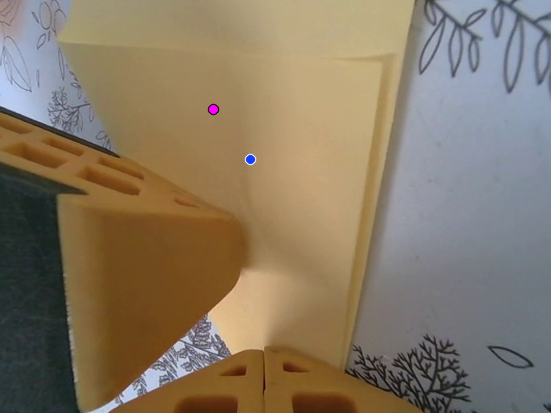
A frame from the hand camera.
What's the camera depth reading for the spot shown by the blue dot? 3.2 inches
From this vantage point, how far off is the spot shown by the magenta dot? 3.3 inches
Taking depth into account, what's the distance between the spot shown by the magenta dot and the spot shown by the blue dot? 0.5 inches
